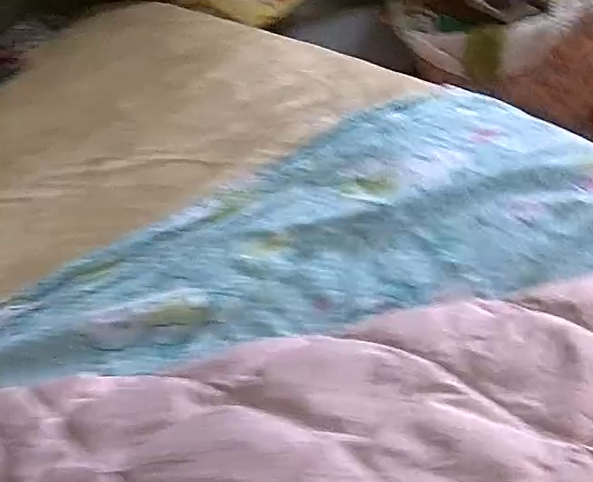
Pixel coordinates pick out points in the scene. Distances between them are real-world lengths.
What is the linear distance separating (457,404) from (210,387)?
127 millimetres

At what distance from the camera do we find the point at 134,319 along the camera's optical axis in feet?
1.261

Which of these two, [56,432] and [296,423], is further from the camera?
[56,432]

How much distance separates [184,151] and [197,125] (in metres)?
0.059

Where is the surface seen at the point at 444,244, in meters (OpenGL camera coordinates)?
(0.102, 0.001, -0.373)

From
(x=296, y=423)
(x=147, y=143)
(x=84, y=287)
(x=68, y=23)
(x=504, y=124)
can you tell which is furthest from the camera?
(x=68, y=23)

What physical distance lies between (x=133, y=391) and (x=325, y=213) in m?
0.209

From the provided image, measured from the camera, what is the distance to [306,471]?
0.685 ft

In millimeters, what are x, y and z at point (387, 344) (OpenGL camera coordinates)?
(49, -52, -284)

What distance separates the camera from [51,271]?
472 millimetres

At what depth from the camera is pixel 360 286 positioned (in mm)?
362

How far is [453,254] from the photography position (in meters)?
0.365

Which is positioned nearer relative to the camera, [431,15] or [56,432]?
[56,432]

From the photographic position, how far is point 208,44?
34.44 inches

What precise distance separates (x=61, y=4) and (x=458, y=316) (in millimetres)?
1728

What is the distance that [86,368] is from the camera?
358 mm

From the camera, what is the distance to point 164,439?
0.812ft

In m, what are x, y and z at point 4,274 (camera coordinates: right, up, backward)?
(-0.283, -0.027, -0.490)

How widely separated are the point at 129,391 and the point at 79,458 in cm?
5.2

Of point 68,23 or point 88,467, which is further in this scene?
point 68,23

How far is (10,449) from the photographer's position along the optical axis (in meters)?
0.272

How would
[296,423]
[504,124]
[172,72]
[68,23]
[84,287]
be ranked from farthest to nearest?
[68,23]
[172,72]
[504,124]
[84,287]
[296,423]

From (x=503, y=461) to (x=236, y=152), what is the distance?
1.379ft
